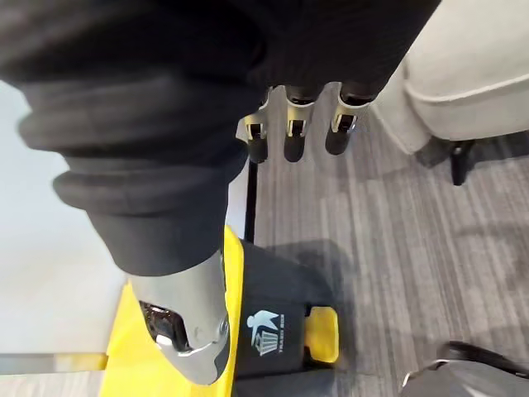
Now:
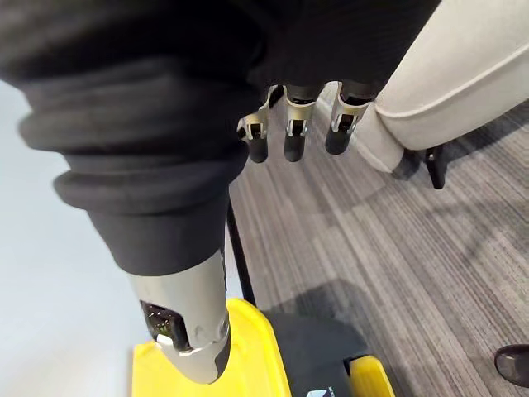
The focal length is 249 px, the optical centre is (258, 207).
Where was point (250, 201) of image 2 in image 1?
[275, 147]
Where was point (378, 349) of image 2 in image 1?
[340, 305]
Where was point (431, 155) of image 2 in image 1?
[458, 149]
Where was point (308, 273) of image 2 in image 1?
[305, 227]
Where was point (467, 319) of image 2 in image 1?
[427, 307]
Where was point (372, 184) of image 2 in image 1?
[394, 163]
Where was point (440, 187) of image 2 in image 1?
[459, 184]
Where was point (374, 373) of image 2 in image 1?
[329, 321]
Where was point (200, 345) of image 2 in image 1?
on the gripper
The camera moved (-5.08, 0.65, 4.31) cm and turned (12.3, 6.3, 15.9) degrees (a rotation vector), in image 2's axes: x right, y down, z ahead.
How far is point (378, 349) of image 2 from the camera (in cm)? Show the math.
Same point in image 1: (340, 305)
Lens distortion: small
Corrected for the turn = (340, 305) rotated by (-12.3, -6.3, -15.9) degrees = (350, 342)
Disparity in x = 350 - 378 = -28 px
Pixels from centre = 350 - 258 = 92 px
Depth = (focal length × move right - pixels from centre × move ahead) / disparity = (249 × (-5.08) - 92 × 4.31) / (-28) = (-1264.92 - 396.52) / (-28) = -1661.44 / (-28) = 59.3 cm
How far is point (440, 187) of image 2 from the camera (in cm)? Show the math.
Same point in image 1: (459, 184)
Lens distortion: small
Corrected for the turn = (459, 184) rotated by (-12.3, -6.3, -15.9) degrees = (409, 191)
Disparity in x = 409 - 440 = -31 px
Pixels from centre = 409 - 258 = 151 px
Depth = (focal length × move right - pixels from centre × move ahead) / disparity = (249 × (-5.08) - 151 × 4.31) / (-31) = (-1264.92 - 650.81) / (-31) = -1915.73 / (-31) = 61.8 cm
